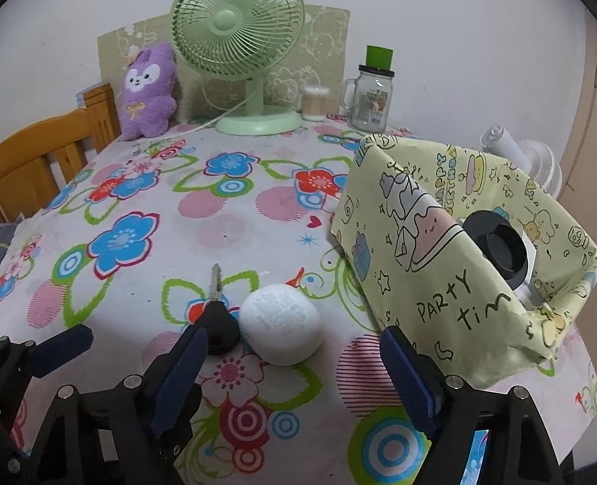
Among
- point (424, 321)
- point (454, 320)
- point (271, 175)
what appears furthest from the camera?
point (271, 175)

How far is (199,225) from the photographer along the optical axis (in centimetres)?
23.3

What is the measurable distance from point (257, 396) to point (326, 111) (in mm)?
546

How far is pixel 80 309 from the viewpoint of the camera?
0.151m

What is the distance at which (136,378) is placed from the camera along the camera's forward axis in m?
0.064

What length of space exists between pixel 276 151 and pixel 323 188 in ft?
0.399

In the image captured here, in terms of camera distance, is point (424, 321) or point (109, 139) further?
point (109, 139)

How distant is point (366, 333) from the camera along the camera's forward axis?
16.0 cm

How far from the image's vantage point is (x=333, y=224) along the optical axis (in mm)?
210

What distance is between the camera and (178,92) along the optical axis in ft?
1.581

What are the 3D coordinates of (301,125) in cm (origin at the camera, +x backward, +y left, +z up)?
(-47.7, -0.7, 23.4)

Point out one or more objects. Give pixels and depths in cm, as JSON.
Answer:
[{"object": "black lid", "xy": [500, 246], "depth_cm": 16.0}, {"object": "desk", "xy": [228, 233], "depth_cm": 22.7}, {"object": "key", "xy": [220, 325], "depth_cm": 15.4}, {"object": "box", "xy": [454, 308], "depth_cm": 8.7}]

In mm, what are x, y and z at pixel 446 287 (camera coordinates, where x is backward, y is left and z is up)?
(-92, -60, -17)

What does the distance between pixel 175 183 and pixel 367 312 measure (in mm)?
268

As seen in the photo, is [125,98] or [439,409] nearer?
[439,409]

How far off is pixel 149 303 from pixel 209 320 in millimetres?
54

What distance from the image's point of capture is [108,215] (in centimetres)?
24.4

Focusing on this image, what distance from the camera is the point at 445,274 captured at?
0.092 m
